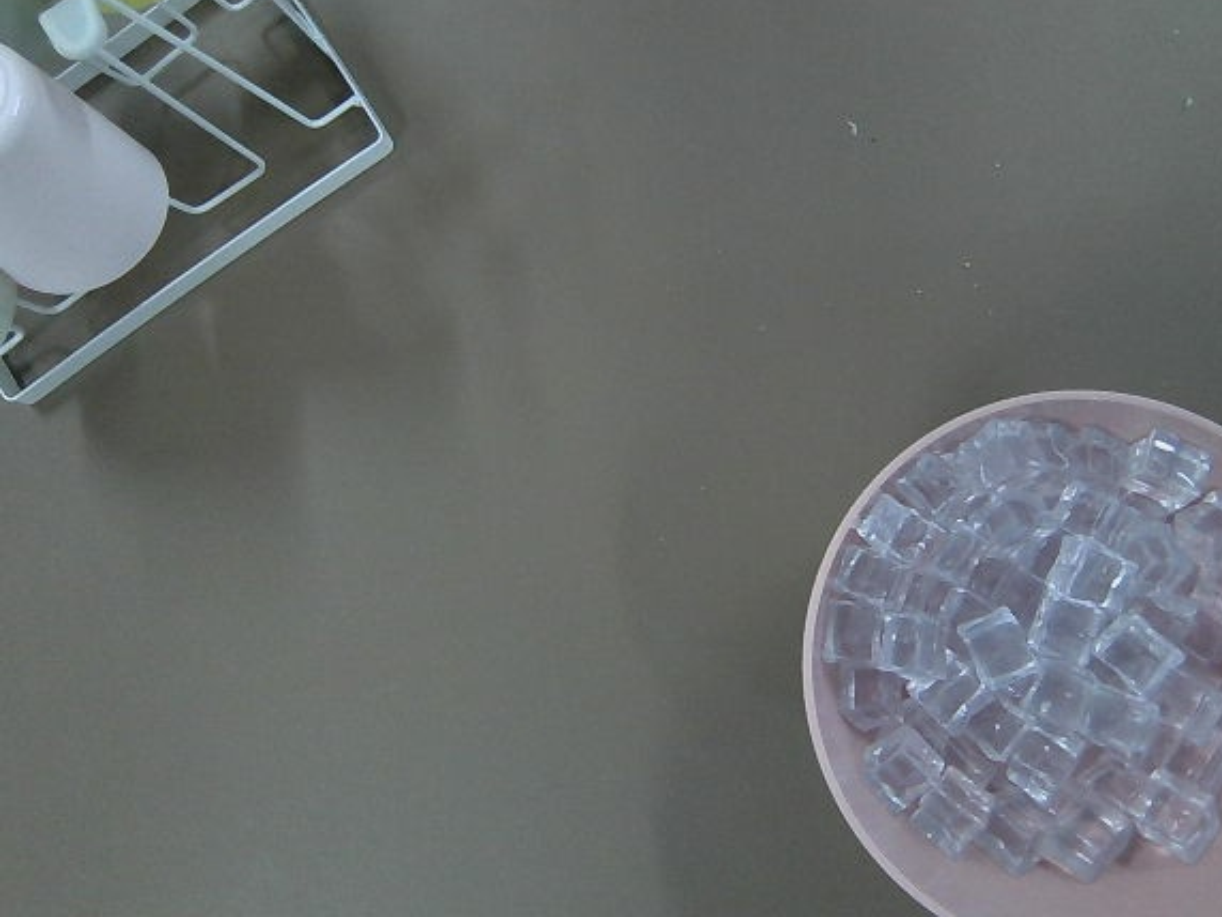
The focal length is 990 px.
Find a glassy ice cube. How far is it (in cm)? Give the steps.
Location: (1165, 467)
Edge pixels: (1130, 451), (1204, 490)
Span in pixels = √((1204 - 1130)² + (490 - 451)²) = 84 px
Real span ≈ 3.0 cm
Depth = focal length · real span / span in pixels = 990 · 3.0 / 84 = 35.4 cm
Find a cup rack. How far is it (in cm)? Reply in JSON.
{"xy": [159, 60], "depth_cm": 50.5}
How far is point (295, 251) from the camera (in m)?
0.49
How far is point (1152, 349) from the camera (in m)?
0.45
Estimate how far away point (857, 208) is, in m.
0.47
